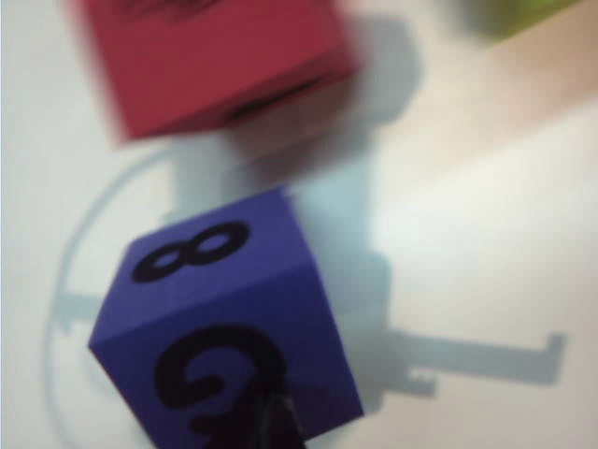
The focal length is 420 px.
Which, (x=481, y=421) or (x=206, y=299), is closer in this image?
(x=206, y=299)

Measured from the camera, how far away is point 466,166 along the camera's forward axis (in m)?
0.124

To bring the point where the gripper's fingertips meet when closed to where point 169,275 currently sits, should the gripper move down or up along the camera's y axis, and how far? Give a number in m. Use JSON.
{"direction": "up", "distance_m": 0.026}

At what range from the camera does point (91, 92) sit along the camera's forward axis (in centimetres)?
14.5

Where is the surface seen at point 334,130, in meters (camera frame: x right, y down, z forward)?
(0.008, -0.029, 0.129)

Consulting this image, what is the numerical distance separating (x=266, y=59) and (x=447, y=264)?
0.282 feet

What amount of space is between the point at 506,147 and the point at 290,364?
8.4 centimetres

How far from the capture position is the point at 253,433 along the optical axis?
78mm

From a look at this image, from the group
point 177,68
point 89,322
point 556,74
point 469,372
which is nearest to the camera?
point 177,68

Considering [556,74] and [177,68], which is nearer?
[177,68]

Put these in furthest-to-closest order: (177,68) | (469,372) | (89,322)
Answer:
1. (89,322)
2. (469,372)
3. (177,68)

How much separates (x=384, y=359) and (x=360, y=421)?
2.8 cm

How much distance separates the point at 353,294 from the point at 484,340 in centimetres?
4.4

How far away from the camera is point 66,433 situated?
0.633 ft

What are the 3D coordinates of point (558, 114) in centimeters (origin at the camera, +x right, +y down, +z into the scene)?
(6.7, -3.0, 11.4)

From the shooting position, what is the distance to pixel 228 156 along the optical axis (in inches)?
5.50

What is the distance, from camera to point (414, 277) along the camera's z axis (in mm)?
137

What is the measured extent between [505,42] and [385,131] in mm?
38

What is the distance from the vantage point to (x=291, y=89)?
0.107m

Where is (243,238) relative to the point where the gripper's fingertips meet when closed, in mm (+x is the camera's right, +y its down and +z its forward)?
(-7, -35, 10)

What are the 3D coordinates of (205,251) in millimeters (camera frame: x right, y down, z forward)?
(-25, 6, 105)

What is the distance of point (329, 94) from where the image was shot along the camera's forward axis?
127 millimetres

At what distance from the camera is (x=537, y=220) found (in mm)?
123

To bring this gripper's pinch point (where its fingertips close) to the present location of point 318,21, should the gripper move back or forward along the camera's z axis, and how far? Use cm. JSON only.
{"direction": "back", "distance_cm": 2.0}

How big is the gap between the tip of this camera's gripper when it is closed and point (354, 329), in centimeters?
5.8

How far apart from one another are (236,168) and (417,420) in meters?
0.108

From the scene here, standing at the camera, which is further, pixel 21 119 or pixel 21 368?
pixel 21 368
